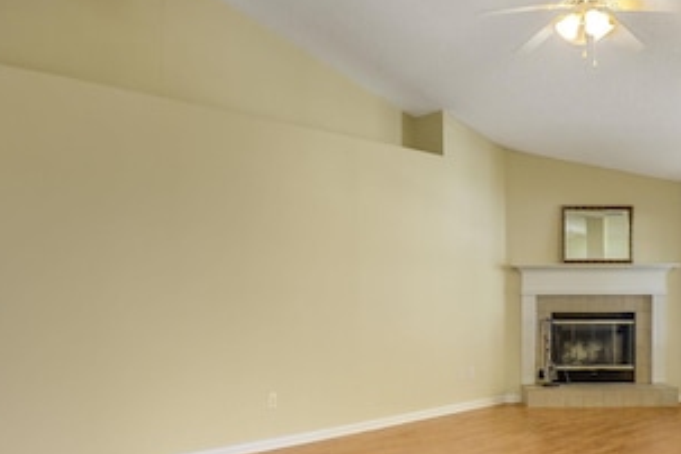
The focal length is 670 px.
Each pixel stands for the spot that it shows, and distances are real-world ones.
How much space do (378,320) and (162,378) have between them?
202 centimetres

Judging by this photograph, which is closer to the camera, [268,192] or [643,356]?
[268,192]

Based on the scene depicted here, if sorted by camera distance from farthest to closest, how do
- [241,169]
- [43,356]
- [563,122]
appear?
[563,122]
[241,169]
[43,356]

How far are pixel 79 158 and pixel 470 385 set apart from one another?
4237 mm

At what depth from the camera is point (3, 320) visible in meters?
4.08

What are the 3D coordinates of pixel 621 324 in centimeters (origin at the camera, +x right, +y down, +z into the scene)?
(310, 108, 705)

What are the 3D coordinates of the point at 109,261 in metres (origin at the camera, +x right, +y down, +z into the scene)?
(-1.48, 0.24, 4.49)

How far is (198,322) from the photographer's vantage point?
4.85 metres

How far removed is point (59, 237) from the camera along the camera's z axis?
433cm

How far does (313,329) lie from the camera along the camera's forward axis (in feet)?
17.9

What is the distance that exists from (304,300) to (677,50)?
3271 mm

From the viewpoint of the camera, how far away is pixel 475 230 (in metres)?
6.91

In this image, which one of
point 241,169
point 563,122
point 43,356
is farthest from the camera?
point 563,122

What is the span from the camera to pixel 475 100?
241 inches

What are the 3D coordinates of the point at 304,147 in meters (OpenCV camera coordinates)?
(-0.27, -0.63, 5.57)

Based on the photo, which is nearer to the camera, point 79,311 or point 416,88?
point 79,311

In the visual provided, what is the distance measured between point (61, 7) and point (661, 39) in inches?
155

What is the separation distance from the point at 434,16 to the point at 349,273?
2167 millimetres

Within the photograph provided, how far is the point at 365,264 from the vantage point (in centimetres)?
587

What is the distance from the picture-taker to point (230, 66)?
5.46m

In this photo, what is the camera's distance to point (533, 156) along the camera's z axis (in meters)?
7.27

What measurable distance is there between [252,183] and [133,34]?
1295 mm
